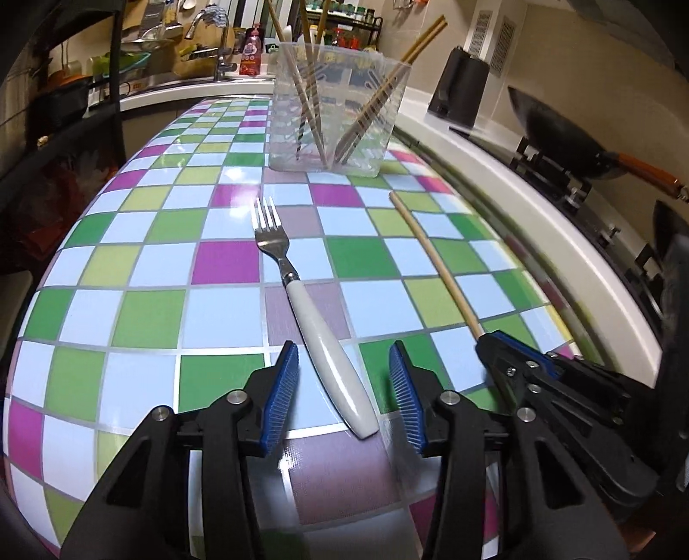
Judging by eye, pixel <169, 414> is 6.1 centimetres from the camera.
Pixel <346, 322> lies at a distance from the checked table at <142, 310> of about 13.2 centimetres.
Seen from the camera, pixel <500, 101> lies at a depth of 77.8 centimetres.
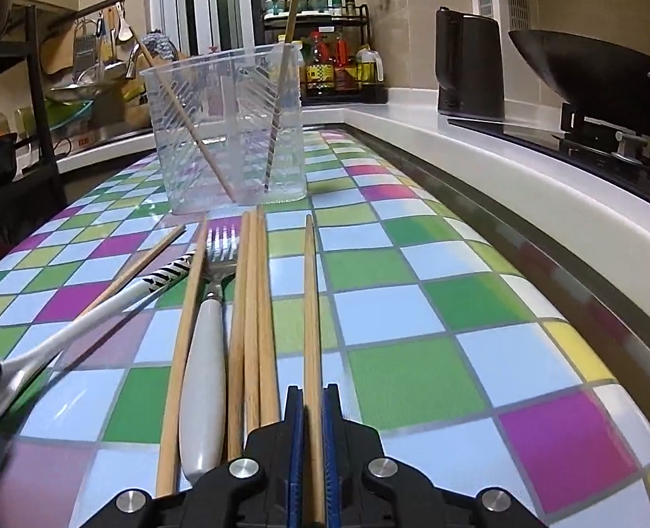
Judging by eye, the white-handled fork at <205, 384> is 12.7 centimetres from the camera.
The white-handled fork at <205, 384> lies at a distance from pixel <475, 186> of about 29.0 centimetres.
Seen from the camera, the single wooden chopstick at <310, 336> lies at a depth of 16.3 centimetres.
